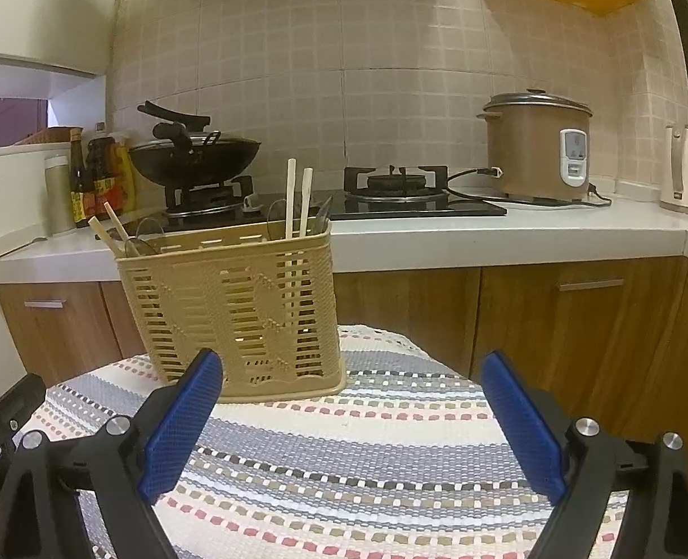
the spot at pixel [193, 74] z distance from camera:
862 millimeters
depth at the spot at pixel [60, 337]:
516 millimeters
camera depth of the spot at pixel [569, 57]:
788 millimeters
